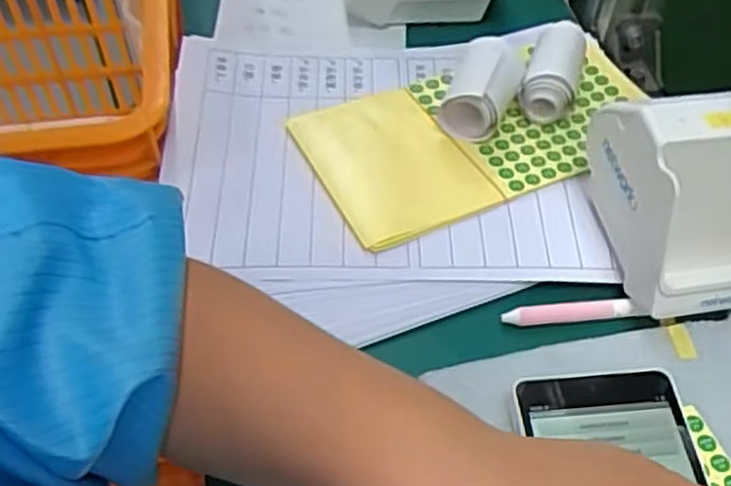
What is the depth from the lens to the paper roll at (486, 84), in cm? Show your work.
Edges: (508, 40), (455, 138)
Real size across the view ≈ 7.3 cm
Size in pixels = √((508 − 455)² + (138 − 40)²) = 111 px
Focal length ≈ 770 px
Depth = focal length × real size / size in pixels = 770 × 7.3 / 111 = 50.6 cm
